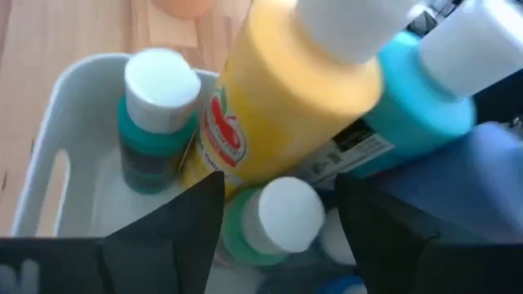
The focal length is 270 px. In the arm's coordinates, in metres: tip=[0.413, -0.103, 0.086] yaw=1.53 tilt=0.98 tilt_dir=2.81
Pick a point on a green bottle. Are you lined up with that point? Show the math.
Green bottle: pixel (270, 220)
Spot straight below the gripper: (285, 193)
Gap right in the picture: about -0.010 m
Gap up in the picture: about -0.013 m
Picture right, in the arm's axes = (cos(yaw), sin(yaw)) = (cos(1.53), sin(1.53)) = (0.041, 0.999)
Picture up, in the arm's axes = (-sin(yaw), cos(yaw)) = (-0.999, 0.041)
Move = gap right * picture right + gap up * picture up = -0.010 * (0.041, 0.999) + (-0.013) * (-0.999, 0.041) = (0.013, -0.011) m
Target = tip + move = (0.413, -0.103) + (0.013, -0.011) = (0.426, -0.114) m
Distance to move = sqrt(0.013^2 + (-0.011)^2) = 0.017 m
Lined up (within 0.02 m)? 0.017 < 0.02, so yes
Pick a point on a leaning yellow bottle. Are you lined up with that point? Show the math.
Leaning yellow bottle: pixel (295, 106)
Spot straight below the gripper: (285, 193)
Gap right in the picture: about -0.019 m (measured in the arm's xy plane; from this camera angle, the point appears right of the landing spot)
Gap up in the picture: about 0.006 m
Picture right, in the arm's axes = (cos(yaw), sin(yaw)) = (cos(1.53), sin(1.53)) = (0.041, 0.999)
Picture up, in the arm's axes = (-sin(yaw), cos(yaw)) = (-0.999, 0.041)
Move = gap right * picture right + gap up * picture up = -0.019 * (0.041, 0.999) + 0.006 * (-0.999, 0.041) = (-0.007, -0.019) m
Target = tip + move = (0.413, -0.103) + (-0.007, -0.019) = (0.406, -0.122) m
Distance to move = sqrt((-0.007)^2 + (-0.019)^2) = 0.02025 m
Lined up (within 0.02 m)? 0.02025 >= 0.02, so no
